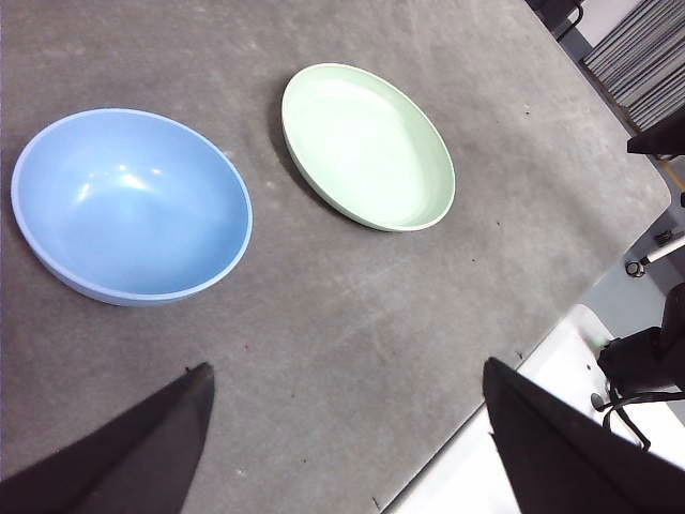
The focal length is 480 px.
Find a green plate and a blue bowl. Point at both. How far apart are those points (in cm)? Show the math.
Green plate: pixel (365, 147), depth ~ 50.8 cm
Blue bowl: pixel (132, 208), depth ~ 34.0 cm
Gap across the image ~ 18.6 cm
Depth gap = 50.8 - 34.0 = 16.8 cm
Straight-line distance = sqrt(gap across the image**2 + depth gap**2) = sqrt(18.6**2 + 16.8**2) = 25.1 cm
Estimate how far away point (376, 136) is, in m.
0.525
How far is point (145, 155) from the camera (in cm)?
34.2
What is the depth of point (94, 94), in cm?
37.9
